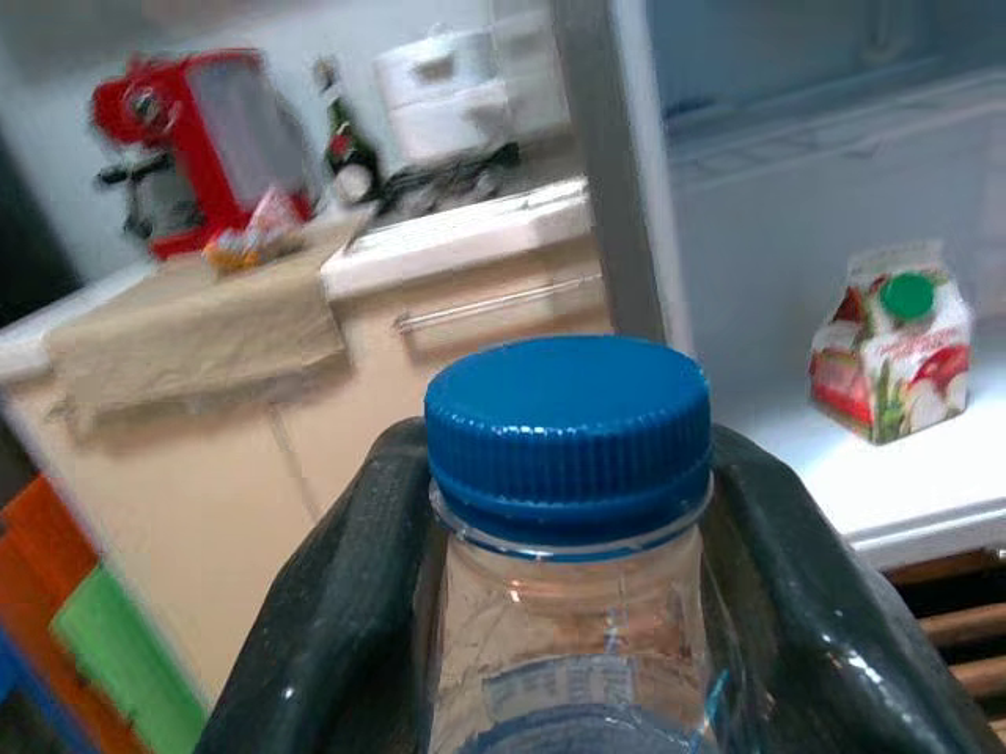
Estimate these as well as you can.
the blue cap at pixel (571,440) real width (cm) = 3.0
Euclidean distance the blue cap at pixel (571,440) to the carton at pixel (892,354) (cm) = 39.8
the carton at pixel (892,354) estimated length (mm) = 122
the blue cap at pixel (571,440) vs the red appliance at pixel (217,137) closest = blue cap
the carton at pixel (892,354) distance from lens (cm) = 38.3
